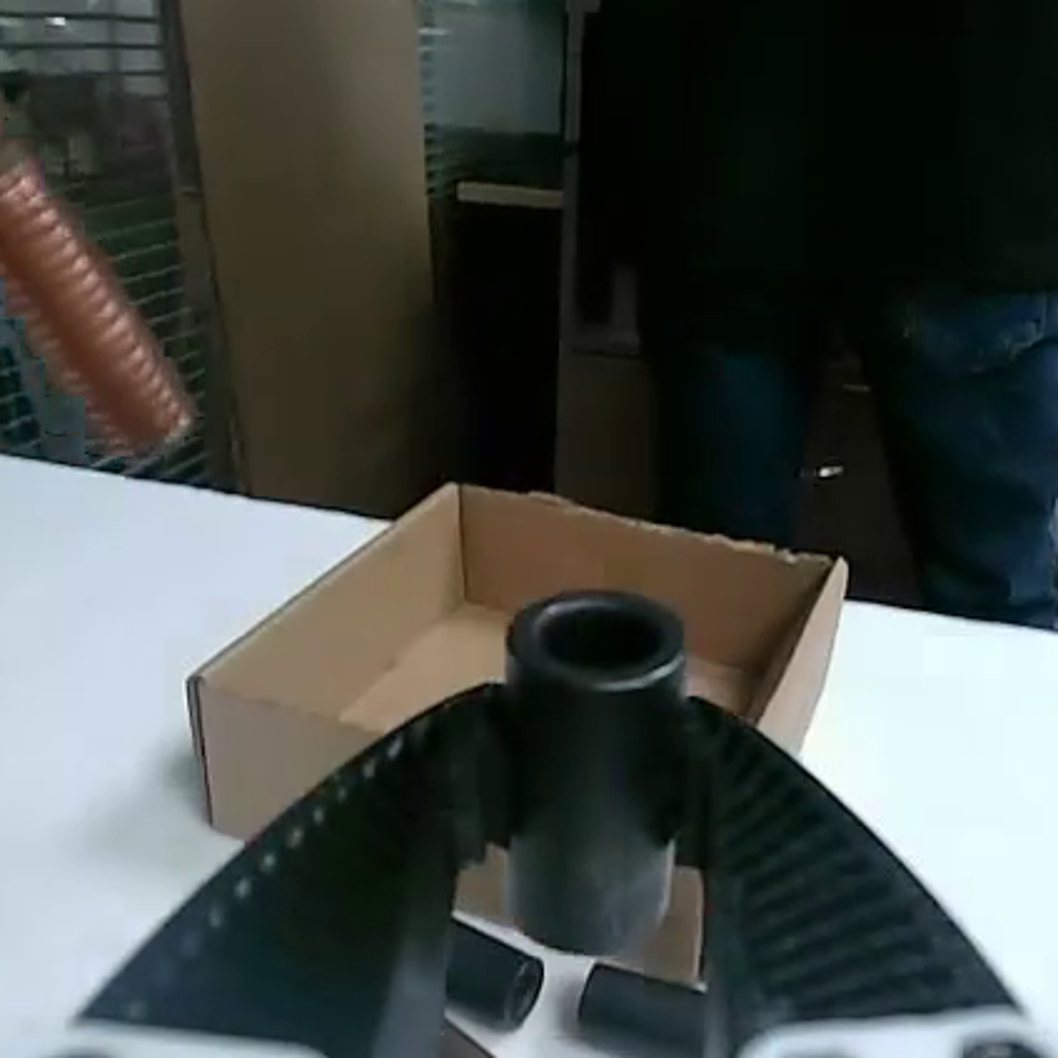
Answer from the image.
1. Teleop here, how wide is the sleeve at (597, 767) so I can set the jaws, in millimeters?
I'd put it at 18 mm.
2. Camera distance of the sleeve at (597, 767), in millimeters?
Around 120 mm.
